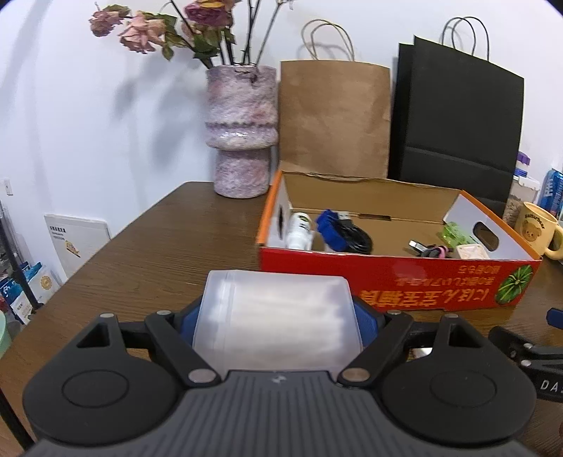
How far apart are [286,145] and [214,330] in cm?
43.1

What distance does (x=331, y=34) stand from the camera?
1.303 feet

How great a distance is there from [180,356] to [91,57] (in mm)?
824

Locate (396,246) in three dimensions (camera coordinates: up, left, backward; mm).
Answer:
(-17, -163, -347)

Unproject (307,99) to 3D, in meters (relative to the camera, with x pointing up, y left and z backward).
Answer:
(0.243, -0.048, -0.427)

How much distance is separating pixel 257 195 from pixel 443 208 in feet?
1.129

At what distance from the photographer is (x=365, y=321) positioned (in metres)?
0.107

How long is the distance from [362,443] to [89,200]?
0.916 m

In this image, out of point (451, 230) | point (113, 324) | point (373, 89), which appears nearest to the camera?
point (113, 324)

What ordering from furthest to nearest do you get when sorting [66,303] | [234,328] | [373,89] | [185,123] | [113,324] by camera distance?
[185,123], [373,89], [66,303], [234,328], [113,324]

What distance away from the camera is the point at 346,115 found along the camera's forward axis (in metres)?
0.417

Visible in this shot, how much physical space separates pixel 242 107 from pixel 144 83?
0.330 m

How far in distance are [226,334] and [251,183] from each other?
393 millimetres

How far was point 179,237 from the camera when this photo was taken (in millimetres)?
350

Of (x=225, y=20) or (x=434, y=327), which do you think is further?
(x=225, y=20)

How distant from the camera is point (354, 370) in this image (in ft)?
0.202

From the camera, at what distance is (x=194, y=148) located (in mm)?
558

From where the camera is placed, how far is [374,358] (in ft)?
0.218

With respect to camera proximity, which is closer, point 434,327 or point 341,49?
point 434,327

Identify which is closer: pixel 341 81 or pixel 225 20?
pixel 225 20

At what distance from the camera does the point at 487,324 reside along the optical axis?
20.7 cm

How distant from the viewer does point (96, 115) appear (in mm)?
542

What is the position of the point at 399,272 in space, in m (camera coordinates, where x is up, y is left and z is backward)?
(-0.032, -0.100, -0.203)
